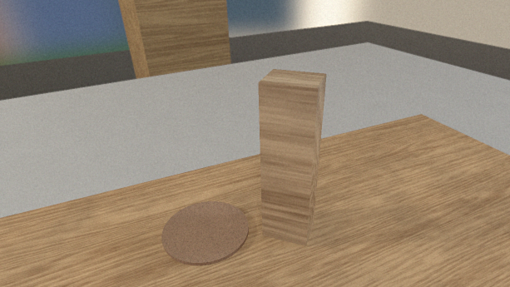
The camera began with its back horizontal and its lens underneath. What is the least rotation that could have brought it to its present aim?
61°

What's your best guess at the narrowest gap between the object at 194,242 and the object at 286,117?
1.5cm

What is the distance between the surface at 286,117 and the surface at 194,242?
16.0cm

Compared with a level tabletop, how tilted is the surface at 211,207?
0°

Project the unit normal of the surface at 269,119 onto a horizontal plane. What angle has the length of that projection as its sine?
90°

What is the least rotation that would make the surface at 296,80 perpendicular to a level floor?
90°

